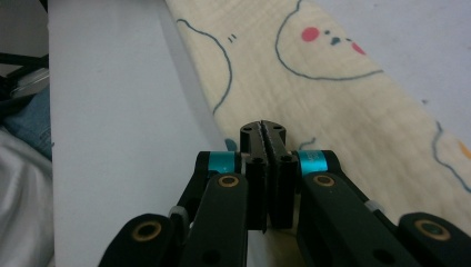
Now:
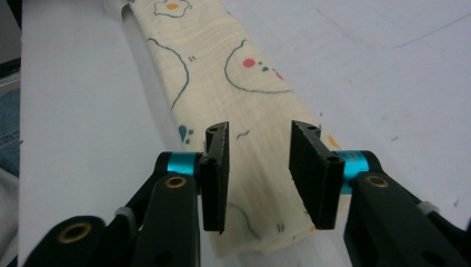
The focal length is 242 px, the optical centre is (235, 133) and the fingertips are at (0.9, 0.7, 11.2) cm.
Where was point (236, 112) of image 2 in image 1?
[293, 112]
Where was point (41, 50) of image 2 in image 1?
[67, 38]
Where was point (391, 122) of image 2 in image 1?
out of view
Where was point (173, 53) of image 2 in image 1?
[209, 38]
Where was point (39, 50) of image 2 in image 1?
[65, 37]
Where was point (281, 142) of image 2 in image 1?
[373, 153]
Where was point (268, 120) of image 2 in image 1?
[345, 122]
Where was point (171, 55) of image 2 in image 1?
[207, 40]
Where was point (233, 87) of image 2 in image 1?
[289, 73]
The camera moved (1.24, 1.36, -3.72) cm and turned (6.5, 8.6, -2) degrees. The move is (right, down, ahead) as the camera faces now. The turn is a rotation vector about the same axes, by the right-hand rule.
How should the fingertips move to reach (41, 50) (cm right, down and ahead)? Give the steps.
In image 1: (67, 38)
Lens distortion: small
Without the rotation = (67, 38) rotated by (-6.5, -8.6, 2) degrees = (19, 52)
Parallax in x = 19 - 41 = -22 px
Pixels from centre = 19 - 235 = -216 px
Depth = (focal length * move right - pixels from centre * move ahead) / parallax = (242 * 1.24 - (-216) * (-3.72)) / (-22) = (300.08 - 803.52) / (-22) = -503.44 / (-22) = 22.9 cm
Right of the camera = (x - centre x) * depth / focal length = (41 - 235) * 22.9 / 242 = -18.4 cm
Down from the camera = (y - centre y) * depth / focal length = (50 - 133) * 22.9 / 242 = -7.9 cm
From the fingertips = (right, down, depth) - fingertips = (-18.4, -7.9, 22.9) - (0.9, 0.7, 11.2) = (-19.3, -8.6, 11.7) cm
Is that point where the fingertips would close? no
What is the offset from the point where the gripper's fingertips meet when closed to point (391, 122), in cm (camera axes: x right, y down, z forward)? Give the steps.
In image 1: out of view, so can't triangulate
Depth: about 14.7 cm
Right of the camera = (x - centre x) * depth / focal length = (391 - 235) * 14.7 / 242 = 9.5 cm
Down from the camera = (y - centre y) * depth / focal length = (122 - 133) * 14.7 / 242 = -0.7 cm
From the fingertips = (right, down, depth) - fingertips = (9.5, -0.7, 14.7) - (0.9, 0.7, 11.2) = (8.6, -1.4, 3.5) cm
Is that point where the fingertips would close? no
